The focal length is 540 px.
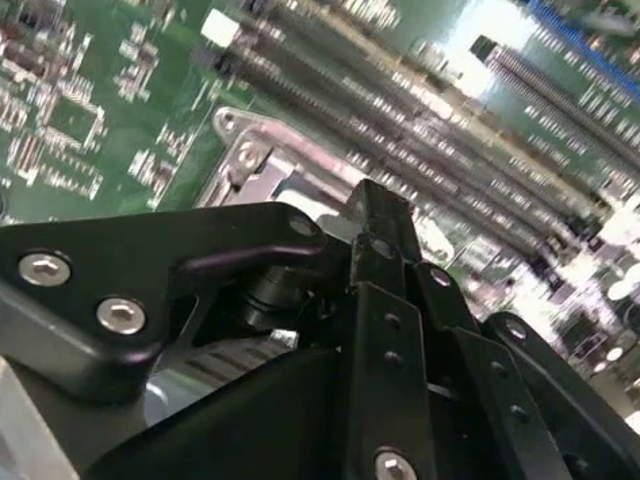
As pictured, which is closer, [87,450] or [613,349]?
[87,450]

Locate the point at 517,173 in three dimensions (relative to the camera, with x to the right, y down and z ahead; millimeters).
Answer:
(72, -24, 193)

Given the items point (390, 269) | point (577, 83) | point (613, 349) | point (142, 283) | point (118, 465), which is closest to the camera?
point (118, 465)

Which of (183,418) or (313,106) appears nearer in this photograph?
(183,418)

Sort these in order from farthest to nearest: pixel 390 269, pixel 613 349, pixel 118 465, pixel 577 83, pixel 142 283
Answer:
pixel 613 349 → pixel 577 83 → pixel 390 269 → pixel 142 283 → pixel 118 465

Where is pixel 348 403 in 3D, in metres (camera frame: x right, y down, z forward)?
(0.004, 0.023, 0.074)

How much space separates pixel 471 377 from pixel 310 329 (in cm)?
3.8

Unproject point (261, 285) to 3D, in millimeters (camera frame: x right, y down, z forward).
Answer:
(-12, 9, 110)

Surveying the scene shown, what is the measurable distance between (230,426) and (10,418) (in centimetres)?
3.1

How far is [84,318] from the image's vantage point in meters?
0.071

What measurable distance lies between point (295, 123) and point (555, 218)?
10.3cm

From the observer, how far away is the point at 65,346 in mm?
69

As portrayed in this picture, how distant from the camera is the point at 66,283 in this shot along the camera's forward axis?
0.074 meters

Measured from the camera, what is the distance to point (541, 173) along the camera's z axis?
193 millimetres

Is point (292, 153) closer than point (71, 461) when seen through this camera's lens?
No

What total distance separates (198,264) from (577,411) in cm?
7.6

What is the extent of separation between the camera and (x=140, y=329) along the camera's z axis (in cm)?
7.4

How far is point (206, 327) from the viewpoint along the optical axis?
0.108 meters

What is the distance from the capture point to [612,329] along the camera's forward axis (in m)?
0.224

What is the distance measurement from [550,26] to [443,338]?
11.9 cm

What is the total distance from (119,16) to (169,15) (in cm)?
1.7

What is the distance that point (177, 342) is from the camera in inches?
3.88

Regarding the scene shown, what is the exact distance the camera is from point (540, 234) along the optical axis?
0.203 metres
